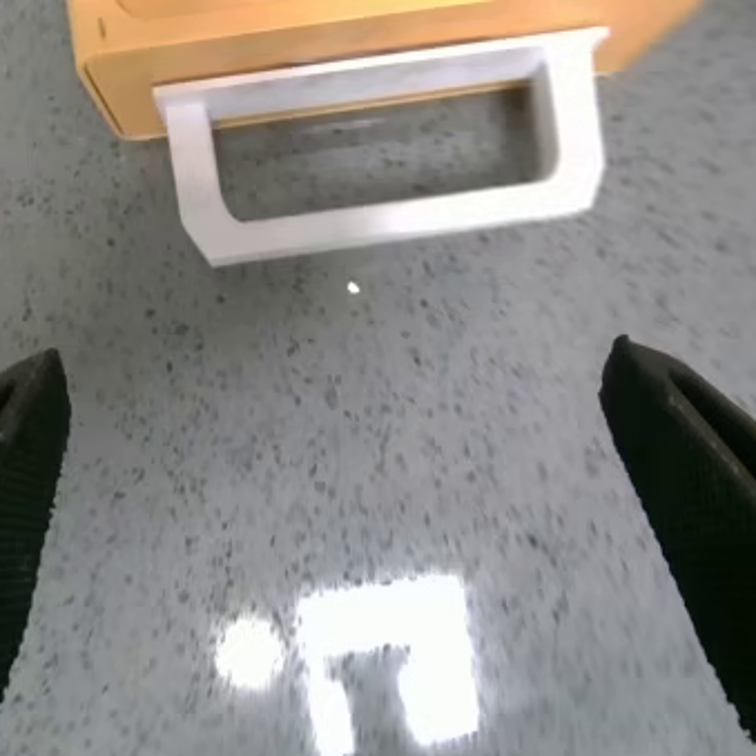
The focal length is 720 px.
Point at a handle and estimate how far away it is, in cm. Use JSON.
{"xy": [547, 59], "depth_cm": 24.3}
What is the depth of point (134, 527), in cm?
28.5
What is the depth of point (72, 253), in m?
0.28
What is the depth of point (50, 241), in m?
0.28
